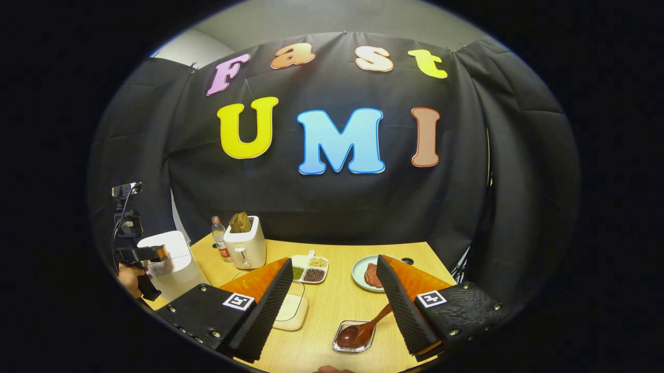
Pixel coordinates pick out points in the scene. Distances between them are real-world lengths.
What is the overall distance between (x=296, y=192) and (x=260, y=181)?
0.185 meters

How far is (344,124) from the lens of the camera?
64.0 centimetres

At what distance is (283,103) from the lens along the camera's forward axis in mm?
630

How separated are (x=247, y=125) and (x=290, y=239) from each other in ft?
2.180

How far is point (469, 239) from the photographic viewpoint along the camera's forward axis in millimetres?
620

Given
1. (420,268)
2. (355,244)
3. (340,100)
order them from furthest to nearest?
(355,244)
(340,100)
(420,268)

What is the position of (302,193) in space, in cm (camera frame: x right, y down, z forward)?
(-13.4, 1.9, 71.6)

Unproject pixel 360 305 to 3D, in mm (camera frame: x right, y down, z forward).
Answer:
(77, 374, 359)

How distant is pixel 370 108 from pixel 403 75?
29.3 cm

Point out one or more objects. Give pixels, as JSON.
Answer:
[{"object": "small tray", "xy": [348, 348]}]

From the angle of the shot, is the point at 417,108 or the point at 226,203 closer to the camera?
the point at 417,108

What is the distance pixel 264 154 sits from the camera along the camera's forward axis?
68.5 centimetres

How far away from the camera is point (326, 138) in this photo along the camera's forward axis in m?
0.656

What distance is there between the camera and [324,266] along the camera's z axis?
0.546 meters

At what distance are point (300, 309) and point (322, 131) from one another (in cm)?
70.3

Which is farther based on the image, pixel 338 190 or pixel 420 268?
pixel 338 190

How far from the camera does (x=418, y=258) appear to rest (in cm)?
55.1

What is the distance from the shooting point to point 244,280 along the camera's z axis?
0.292 feet
